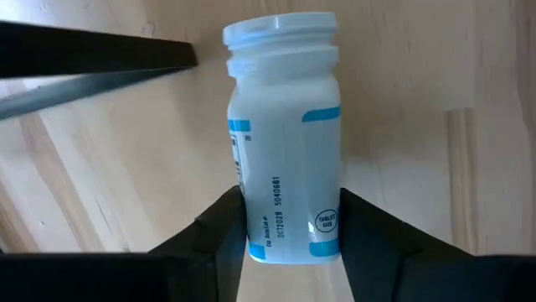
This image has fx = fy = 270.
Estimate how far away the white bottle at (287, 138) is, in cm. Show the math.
Real span ≈ 3.4 cm
Opposite edges: (231, 142), (340, 136)
Span in pixels = √((340 - 231)² + (142 - 136)²) = 109 px
Distance from the camera = focal length × real span / span in pixels = 270 × 3.4 / 109 = 8.4 cm
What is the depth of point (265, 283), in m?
0.17
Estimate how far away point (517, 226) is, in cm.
12.8
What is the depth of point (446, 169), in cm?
12.5
